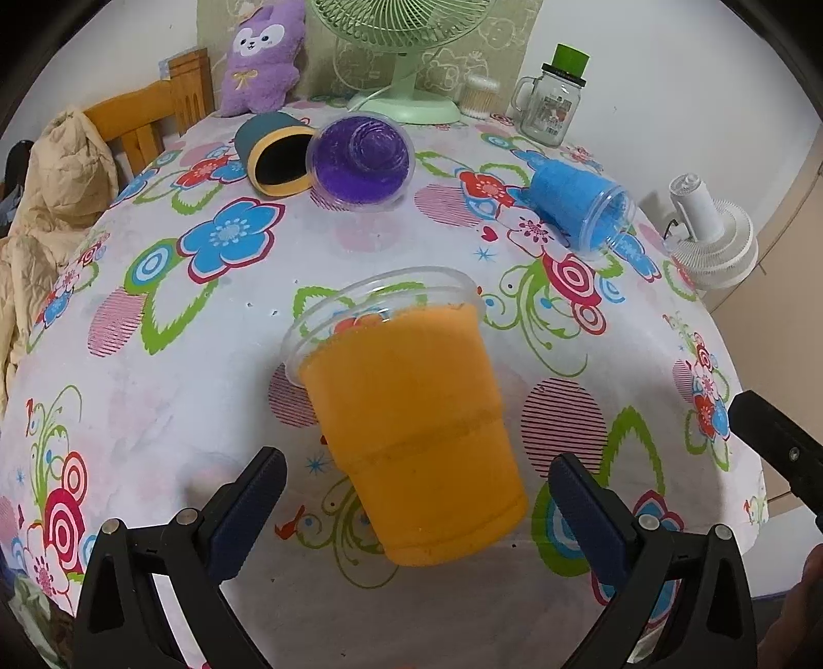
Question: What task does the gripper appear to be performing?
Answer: Picking up or placing a cup

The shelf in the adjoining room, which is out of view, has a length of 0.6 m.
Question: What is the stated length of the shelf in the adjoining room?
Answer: 0.6 m

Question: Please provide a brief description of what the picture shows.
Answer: A dark two-fingered gripper is positioned near a tilted orange cup above a table with a colourful floral covering, with other cups, fans and a purple plush toy further back.

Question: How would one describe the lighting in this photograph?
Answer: Bright and fairly even

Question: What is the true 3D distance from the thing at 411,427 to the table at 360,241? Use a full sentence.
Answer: In the real scene, the thing at 411,427 and the table at 360,241 are separated by 15.6 cm, point to point.

